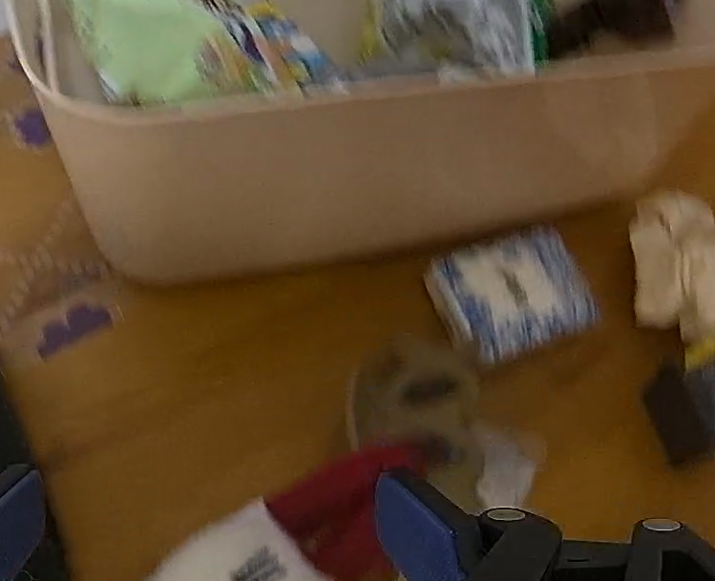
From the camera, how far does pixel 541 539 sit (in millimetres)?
90

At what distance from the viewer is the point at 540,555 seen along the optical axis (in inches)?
3.33

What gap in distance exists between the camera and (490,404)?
234mm

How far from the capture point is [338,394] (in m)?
0.220

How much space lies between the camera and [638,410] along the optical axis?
0.820ft
